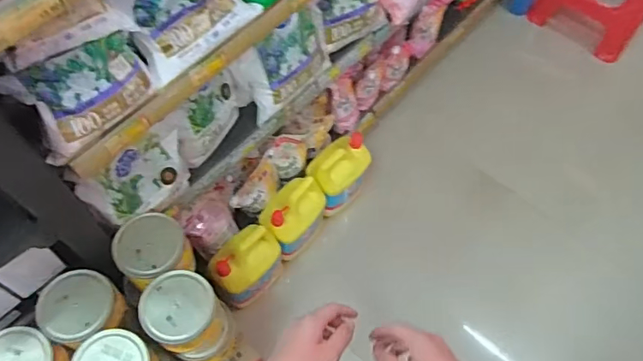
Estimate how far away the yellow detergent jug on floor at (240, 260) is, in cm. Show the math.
Edge pixels: (216, 288), (275, 237)
Physical size ≈ 22.3 cm
Size in the image = sqrt((275 - 216)^2 + (288 - 237)^2) = 78 px
Focal length ≈ 500 px
Depth = focal length * physical size / size in the image = 500 * 22.3 / 78 = 142.9 cm
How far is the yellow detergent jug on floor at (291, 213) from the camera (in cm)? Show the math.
Edge pixels: (271, 235), (321, 190)
Physical size ≈ 20.0 cm
Size in the image = sqrt((321 - 271)^2 + (235 - 190)^2) = 67 px
Depth = focal length * physical size / size in the image = 500 * 20.0 / 67 = 149.3 cm
